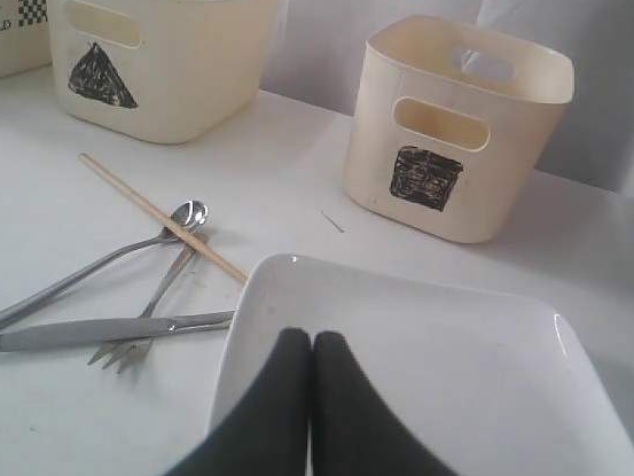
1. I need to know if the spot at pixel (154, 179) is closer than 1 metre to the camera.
yes
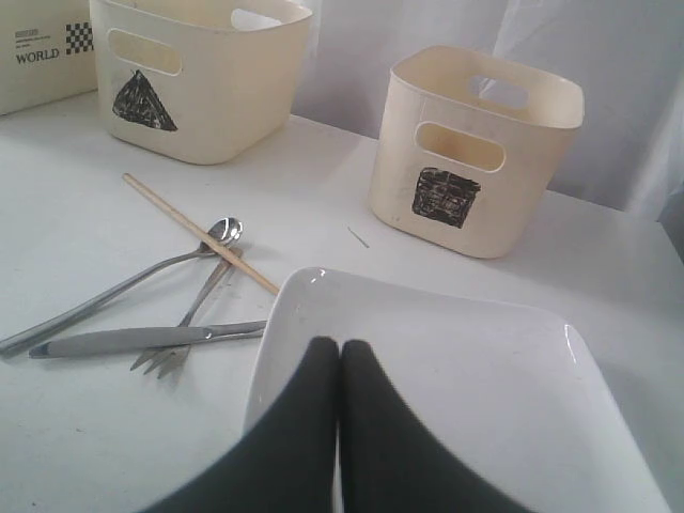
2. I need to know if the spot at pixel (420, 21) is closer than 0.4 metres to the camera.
no
